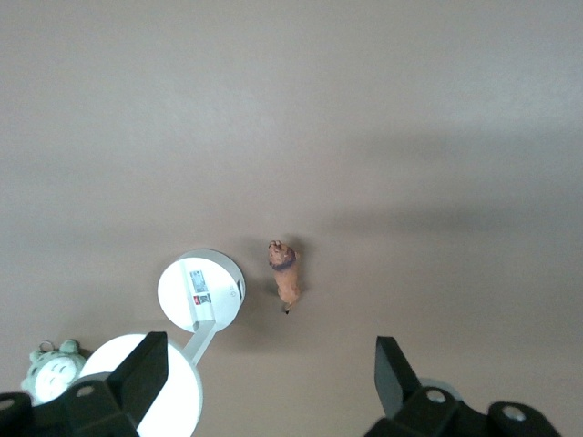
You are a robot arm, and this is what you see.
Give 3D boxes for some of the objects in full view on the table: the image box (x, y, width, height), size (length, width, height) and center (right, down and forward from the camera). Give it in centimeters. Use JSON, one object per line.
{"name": "brown dog figurine", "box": [269, 240, 32, 74], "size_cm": [12.5, 3.2, 7.6], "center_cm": [-0.4, 8.4, 47.3]}

